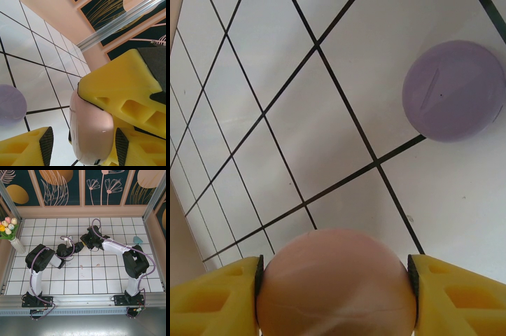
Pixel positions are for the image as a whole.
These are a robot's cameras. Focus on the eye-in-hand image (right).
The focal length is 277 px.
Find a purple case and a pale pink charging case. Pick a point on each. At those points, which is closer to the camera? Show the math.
Purple case: at (454, 90), depth ≈ 13.0 cm
Pale pink charging case: at (336, 290), depth ≈ 7.5 cm
Depths: 7.5 < 13.0
Answer: pale pink charging case
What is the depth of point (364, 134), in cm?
19.7
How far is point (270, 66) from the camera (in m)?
0.254
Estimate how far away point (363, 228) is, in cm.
22.0
